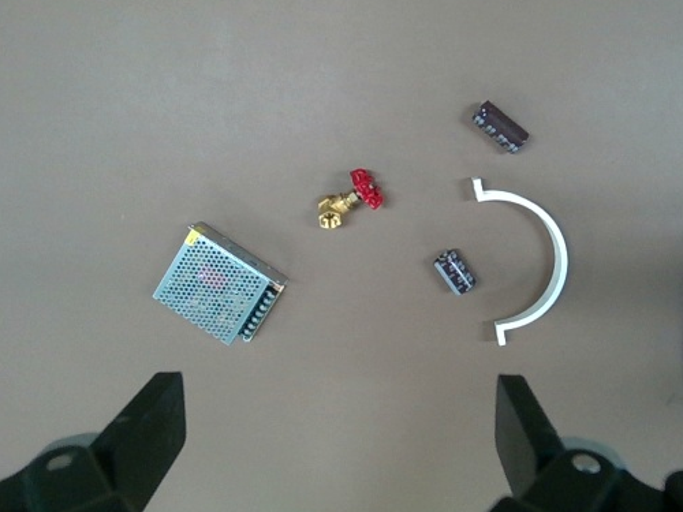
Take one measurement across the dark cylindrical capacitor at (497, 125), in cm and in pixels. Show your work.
True span ≈ 6.5 cm
Endpoints: (477, 109), (523, 146)
Span in pixels = √((523 - 477)² + (146 - 109)²) = 59 px
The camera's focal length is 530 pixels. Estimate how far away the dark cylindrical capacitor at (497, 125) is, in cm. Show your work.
Depth = focal length · true span / span in pixels = 530 · 6.5 / 59 = 58.4 cm
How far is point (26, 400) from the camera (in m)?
0.693
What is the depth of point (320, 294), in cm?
64.9
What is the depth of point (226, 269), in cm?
62.1
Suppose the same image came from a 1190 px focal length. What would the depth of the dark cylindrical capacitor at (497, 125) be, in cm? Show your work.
Depth = focal length · true span / span in pixels = 1190 · 6.5 / 59 = 131.1 cm
